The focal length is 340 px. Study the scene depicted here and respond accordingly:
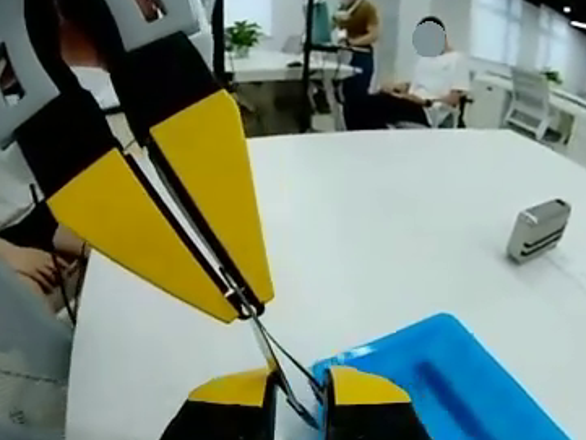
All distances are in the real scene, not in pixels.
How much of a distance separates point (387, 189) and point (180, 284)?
51.3 centimetres

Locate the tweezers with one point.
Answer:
(273, 349)

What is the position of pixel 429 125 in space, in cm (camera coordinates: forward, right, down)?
(192.3, 83.2, -56.7)

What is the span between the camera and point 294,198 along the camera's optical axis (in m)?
0.51

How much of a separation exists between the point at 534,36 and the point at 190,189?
238.01 inches

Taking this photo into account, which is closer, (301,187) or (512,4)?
(301,187)

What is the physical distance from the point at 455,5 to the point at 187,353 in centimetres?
434.4

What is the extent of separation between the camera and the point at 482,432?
0.624 ft

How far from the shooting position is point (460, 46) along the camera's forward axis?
3.40m

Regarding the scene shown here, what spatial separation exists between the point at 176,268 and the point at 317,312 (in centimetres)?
26.2

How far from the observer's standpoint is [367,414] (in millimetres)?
74

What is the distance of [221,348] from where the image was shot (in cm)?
27.3

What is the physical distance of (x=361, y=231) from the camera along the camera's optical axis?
0.43m

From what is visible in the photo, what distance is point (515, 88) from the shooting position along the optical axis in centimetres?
220.7

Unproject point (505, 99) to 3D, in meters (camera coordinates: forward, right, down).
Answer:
(2.341, 1.777, -0.979)

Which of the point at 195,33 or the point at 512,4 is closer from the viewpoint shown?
the point at 195,33

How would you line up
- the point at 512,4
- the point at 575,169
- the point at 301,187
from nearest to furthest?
the point at 301,187 < the point at 575,169 < the point at 512,4

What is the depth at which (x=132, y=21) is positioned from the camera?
7.0 centimetres
